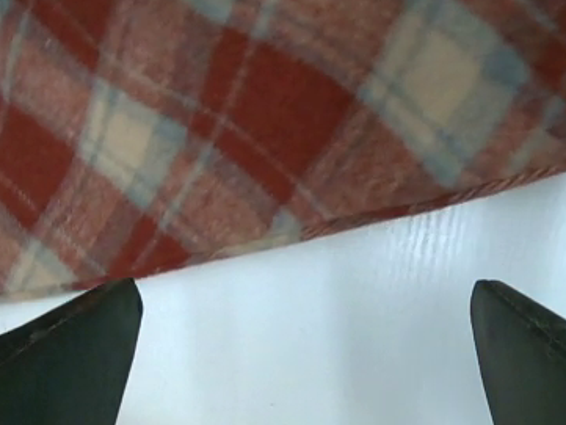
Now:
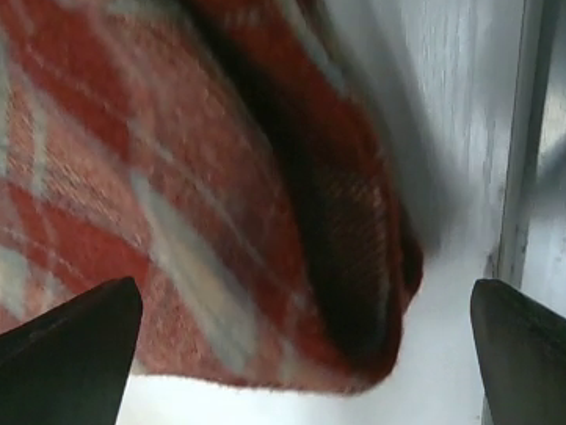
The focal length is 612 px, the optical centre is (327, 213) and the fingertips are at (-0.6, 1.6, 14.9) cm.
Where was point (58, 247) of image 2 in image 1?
[235, 109]
